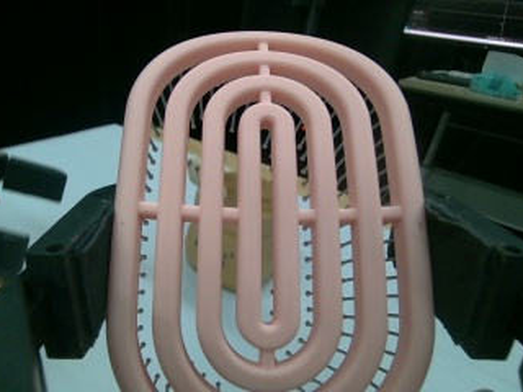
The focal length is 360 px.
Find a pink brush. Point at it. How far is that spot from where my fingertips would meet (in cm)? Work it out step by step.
Where the fingertips would meet: at (262, 216), depth ≈ 11.2 cm
Pink brush: at (280, 82), depth ≈ 8.8 cm
Forward = object depth - fingertip depth = 8.8 - 11.2 = -2.4 cm
Right of the fingertips ≈ 0.3 cm
Down from the fingertips ≈ -3.5 cm
Distance = sqrt(forward^2 + right^2 + down^2) = sqrt((-2.4)^2 + 0.3^2 + (-3.5)^2) = 4.3 cm
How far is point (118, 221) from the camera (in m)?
0.072
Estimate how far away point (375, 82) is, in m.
0.085
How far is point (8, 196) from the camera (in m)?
0.381
